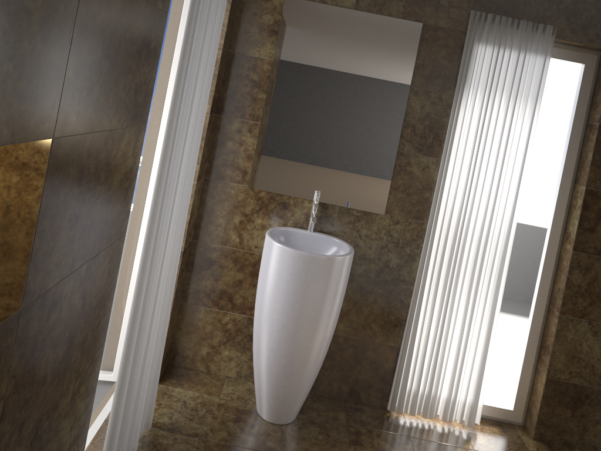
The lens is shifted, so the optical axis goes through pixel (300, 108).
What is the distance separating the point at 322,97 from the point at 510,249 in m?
1.32

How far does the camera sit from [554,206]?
2902mm

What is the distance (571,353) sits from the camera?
2.80 m

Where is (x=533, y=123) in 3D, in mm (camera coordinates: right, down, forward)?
(1277, 81, 2776)

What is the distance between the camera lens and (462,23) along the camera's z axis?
2783 millimetres

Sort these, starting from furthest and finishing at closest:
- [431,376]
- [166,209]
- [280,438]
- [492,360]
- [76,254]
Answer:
[492,360], [431,376], [280,438], [166,209], [76,254]

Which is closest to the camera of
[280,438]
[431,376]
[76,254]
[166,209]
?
[76,254]

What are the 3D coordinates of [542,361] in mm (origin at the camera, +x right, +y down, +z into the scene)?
(1368, 1430, 2872)

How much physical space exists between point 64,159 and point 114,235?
1.65ft

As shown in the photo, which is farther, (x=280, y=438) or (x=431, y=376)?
(x=431, y=376)

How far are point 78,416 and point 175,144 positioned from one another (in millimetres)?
885

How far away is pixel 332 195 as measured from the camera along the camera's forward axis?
280 centimetres

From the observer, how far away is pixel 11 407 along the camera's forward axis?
3.53ft

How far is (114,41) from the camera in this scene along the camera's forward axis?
1.23 metres

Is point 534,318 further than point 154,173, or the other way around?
point 534,318

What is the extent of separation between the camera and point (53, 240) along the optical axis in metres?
1.12

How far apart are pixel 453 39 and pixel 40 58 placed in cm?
230

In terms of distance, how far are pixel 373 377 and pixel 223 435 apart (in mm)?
896

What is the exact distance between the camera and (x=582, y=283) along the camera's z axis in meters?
2.79

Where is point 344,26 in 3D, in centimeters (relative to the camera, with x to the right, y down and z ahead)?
(24, -45, 279)

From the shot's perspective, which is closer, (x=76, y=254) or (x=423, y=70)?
(x=76, y=254)

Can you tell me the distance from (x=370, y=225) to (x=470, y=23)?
48.5 inches

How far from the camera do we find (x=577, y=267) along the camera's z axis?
9.15ft
